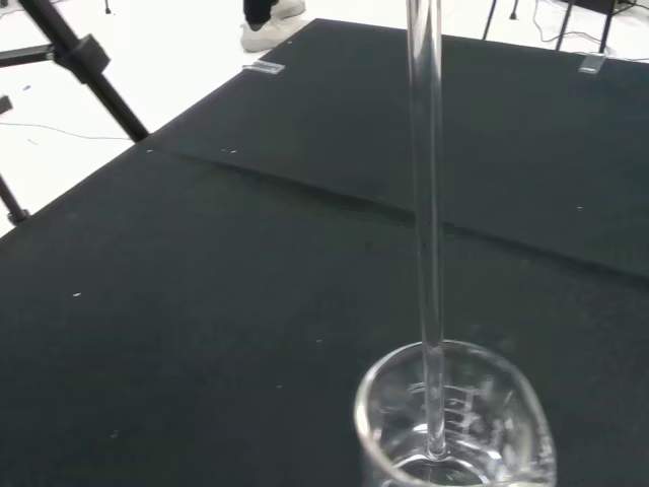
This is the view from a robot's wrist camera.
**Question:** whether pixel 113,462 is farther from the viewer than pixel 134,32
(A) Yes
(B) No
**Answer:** B

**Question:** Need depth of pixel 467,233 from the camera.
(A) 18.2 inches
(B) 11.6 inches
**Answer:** A

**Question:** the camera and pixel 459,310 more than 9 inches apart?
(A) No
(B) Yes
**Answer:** B

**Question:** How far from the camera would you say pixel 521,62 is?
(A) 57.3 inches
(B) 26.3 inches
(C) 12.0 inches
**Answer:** B

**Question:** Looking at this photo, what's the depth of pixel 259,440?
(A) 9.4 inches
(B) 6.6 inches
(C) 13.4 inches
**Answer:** C

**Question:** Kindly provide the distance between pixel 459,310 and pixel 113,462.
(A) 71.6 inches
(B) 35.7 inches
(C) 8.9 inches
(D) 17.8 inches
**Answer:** C

